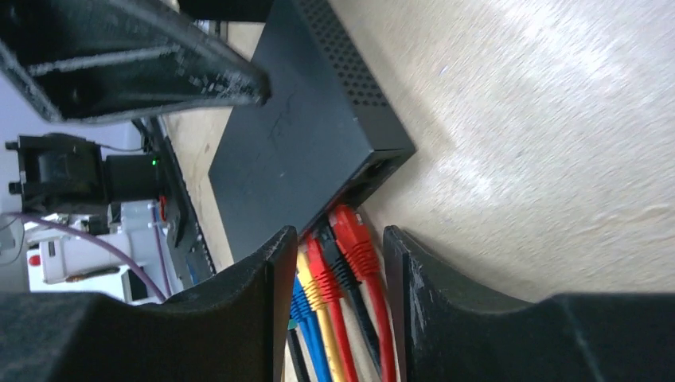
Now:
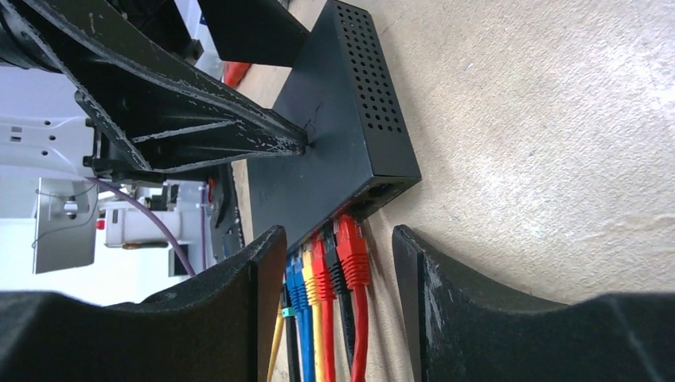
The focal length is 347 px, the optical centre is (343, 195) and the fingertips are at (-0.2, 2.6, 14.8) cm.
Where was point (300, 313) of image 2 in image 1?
[303, 322]
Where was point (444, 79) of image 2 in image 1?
[418, 84]
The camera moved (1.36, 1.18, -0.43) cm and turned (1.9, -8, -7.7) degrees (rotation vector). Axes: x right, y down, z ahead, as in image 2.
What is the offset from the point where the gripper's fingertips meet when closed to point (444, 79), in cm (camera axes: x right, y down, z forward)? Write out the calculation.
Match in image 1: (418, 84)
Lens distortion: small
Corrected for the turn = (418, 84) rotated by (-1.9, 8, 7.7) degrees = (484, 107)
Shift in x = 484 − 444 = 40 px
Pixels from centre = 484 − 343 = 141 px
Depth = (focal length × move right − pixels from centre × move ahead) ÷ shift = (347 × 1.36 − 141 × (-0.43)) ÷ 40 = (471.92 − (-60.63)) ÷ 40 = 532.55 ÷ 40 = 13.3 cm
Right of the camera = (x − centre x) × depth ÷ focal length = (444 − 343) × 13.3 ÷ 347 = 3.9 cm
Down from the camera = (y − centre y) × depth ÷ focal length = (79 − 195) × 13.3 ÷ 347 = -4.4 cm
Offset = (right, down, depth) − fingertips = (3.9, -4.4, 13.3) − (-0.2, 2.6, 14.8) = (4.1, -7.0, -1.5) cm
Would the fingertips close on that exact spot? no
